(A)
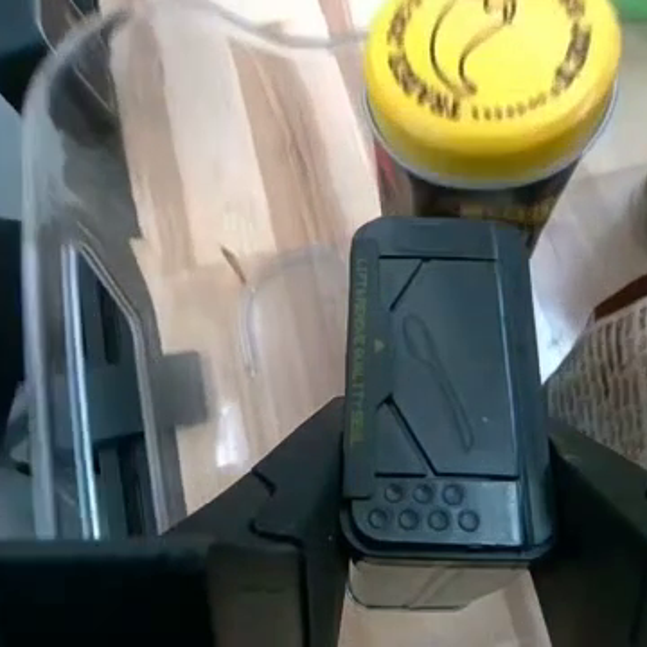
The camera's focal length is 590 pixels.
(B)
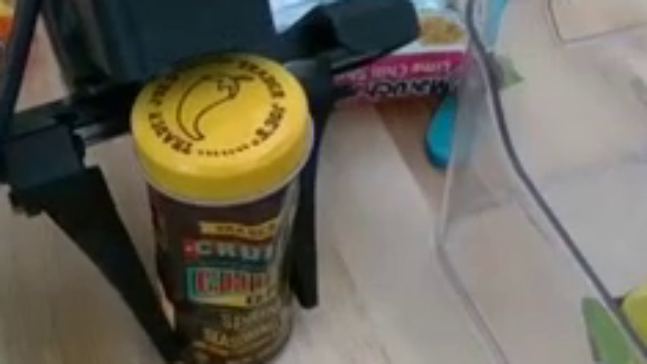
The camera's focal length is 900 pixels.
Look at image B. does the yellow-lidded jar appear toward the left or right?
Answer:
Left
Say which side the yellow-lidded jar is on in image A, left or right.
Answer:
Right
